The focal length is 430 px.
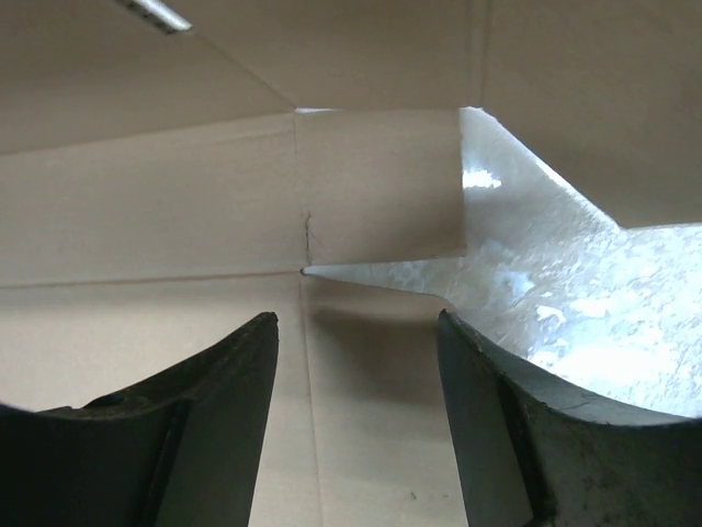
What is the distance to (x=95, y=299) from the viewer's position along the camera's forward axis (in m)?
0.184

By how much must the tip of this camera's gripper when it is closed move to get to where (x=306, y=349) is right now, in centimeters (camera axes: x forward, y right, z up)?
(1.5, -1.9, -1.2)

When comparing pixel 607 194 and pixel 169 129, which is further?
pixel 169 129

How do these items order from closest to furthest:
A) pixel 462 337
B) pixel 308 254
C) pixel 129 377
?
pixel 462 337 → pixel 308 254 → pixel 129 377

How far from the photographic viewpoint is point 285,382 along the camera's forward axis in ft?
0.551

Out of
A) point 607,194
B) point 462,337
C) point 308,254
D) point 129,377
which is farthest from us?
point 129,377

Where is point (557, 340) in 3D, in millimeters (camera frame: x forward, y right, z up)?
(145, 67, -24)

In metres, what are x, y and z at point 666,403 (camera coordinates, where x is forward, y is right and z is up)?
(0.139, 0.100, -0.044)

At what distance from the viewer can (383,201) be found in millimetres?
151

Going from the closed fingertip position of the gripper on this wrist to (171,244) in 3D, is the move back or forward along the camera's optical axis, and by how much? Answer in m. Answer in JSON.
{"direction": "forward", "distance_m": 0.023}

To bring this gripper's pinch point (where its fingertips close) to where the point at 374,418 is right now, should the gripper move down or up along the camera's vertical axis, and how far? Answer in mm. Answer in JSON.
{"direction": "down", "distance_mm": 38}

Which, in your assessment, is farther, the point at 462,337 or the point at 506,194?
the point at 506,194

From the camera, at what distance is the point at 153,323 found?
0.178m

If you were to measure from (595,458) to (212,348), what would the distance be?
8.6cm

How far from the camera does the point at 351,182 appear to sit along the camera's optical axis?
0.500ft

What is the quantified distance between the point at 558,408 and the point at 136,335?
6.66 inches

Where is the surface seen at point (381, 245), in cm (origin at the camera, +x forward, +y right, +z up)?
(15.3, 0.8, 0.9)

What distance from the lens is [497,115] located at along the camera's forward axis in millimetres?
143

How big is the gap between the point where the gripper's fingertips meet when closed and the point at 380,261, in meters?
0.023

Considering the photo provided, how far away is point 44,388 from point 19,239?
0.226 ft

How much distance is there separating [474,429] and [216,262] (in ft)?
0.374

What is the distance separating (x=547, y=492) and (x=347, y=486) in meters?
0.119

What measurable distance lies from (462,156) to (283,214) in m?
0.067

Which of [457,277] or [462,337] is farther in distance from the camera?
[457,277]

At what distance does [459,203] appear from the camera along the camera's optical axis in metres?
0.148

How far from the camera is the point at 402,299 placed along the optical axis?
15.4cm

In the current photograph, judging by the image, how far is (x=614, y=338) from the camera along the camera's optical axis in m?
0.141
